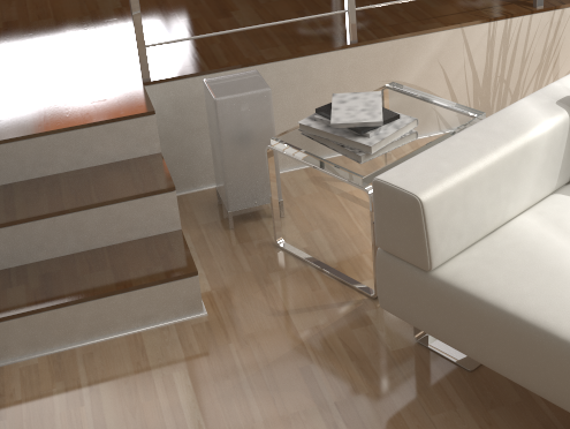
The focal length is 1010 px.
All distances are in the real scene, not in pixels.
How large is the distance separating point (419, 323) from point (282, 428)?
0.43m

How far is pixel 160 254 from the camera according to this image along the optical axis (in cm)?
305

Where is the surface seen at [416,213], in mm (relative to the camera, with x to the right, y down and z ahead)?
(309, -3, 2380)

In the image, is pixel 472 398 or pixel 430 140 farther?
pixel 430 140

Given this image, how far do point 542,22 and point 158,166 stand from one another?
1.60 metres

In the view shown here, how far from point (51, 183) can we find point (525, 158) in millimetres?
1473

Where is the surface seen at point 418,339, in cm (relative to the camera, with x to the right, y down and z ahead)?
(37, 34, 282)

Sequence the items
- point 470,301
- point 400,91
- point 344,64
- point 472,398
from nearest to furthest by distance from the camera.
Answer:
point 470,301
point 472,398
point 400,91
point 344,64

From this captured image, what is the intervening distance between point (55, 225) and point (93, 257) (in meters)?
0.15

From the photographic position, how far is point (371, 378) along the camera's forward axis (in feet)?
8.91

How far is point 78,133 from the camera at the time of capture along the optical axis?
10.4 ft

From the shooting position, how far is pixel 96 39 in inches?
151

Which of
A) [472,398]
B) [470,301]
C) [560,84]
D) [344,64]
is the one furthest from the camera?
[344,64]

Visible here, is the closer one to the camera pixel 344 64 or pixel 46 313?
pixel 46 313

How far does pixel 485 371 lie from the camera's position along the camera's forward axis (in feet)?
8.84

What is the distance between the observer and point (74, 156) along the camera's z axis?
10.6ft

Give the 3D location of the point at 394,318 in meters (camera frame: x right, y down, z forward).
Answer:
(0.31, 0.29, 2.93)

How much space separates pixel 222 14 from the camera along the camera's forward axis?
398cm

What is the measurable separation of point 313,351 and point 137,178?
0.79 meters

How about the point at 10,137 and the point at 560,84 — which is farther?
the point at 10,137

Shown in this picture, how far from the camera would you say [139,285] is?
2920 millimetres

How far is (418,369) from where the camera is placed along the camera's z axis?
8.95 feet

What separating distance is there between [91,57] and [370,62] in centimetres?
102
